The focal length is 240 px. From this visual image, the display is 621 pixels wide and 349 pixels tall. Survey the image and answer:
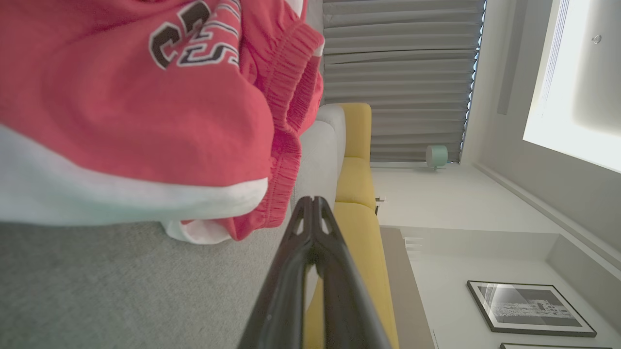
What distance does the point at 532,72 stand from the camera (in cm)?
245.6

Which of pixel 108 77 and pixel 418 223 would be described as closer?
pixel 108 77

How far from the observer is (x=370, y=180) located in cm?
231.2

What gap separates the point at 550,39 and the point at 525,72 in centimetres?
45.0

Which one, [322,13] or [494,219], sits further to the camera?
[322,13]

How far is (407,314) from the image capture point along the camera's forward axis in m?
1.247

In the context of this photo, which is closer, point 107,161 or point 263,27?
point 107,161

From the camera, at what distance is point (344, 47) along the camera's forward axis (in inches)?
127.73

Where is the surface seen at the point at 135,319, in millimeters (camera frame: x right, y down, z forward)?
(-91, 70, 119)

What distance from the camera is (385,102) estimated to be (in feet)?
11.268

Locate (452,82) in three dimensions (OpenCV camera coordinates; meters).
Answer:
(1.959, -1.418, 3.210)

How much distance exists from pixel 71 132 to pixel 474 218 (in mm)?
2544

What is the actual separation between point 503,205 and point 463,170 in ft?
3.594

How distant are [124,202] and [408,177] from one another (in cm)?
330.8

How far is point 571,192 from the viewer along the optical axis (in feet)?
6.434

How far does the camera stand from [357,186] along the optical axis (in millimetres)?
2041

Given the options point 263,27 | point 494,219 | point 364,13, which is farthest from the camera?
point 364,13

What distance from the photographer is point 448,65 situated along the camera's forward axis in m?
3.140

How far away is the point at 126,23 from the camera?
0.083m

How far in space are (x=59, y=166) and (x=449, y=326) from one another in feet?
6.113

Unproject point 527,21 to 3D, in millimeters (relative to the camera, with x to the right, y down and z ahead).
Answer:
(2455, -1863, 2525)

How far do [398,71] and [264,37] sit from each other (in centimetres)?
370.0

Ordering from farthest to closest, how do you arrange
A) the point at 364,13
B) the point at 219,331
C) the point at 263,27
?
the point at 364,13 → the point at 219,331 → the point at 263,27
